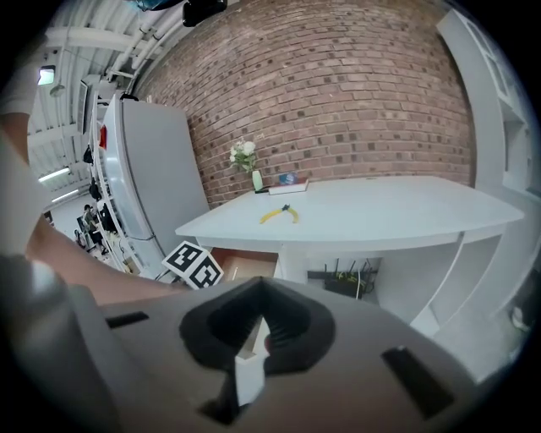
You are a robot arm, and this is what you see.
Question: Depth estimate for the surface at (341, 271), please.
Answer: 0.797 meters

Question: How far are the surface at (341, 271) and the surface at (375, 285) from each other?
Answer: 0.282 meters

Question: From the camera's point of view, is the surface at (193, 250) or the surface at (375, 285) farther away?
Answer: the surface at (375, 285)

